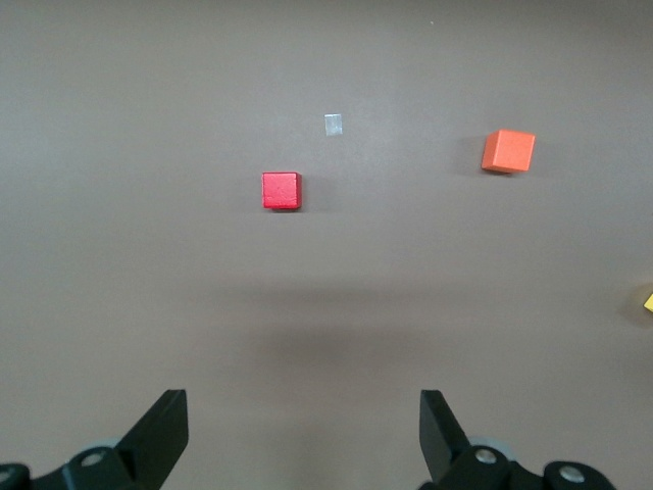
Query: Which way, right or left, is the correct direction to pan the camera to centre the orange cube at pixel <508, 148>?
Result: right
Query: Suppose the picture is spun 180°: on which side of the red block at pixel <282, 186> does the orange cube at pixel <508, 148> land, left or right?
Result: left
